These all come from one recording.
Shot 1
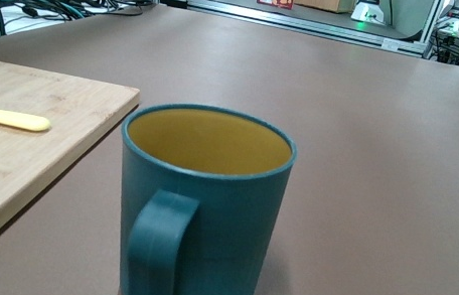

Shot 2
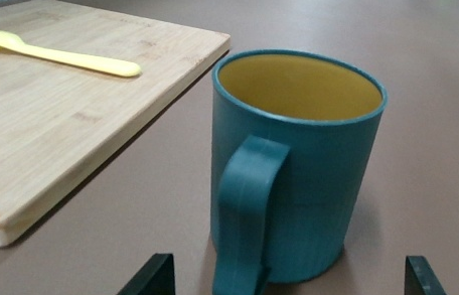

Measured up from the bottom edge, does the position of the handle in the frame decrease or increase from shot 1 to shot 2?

increase

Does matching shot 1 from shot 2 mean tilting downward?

no

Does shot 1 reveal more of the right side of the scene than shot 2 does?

yes

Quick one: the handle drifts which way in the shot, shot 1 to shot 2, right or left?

right

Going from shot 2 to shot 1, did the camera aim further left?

no

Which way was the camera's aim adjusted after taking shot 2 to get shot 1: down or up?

up

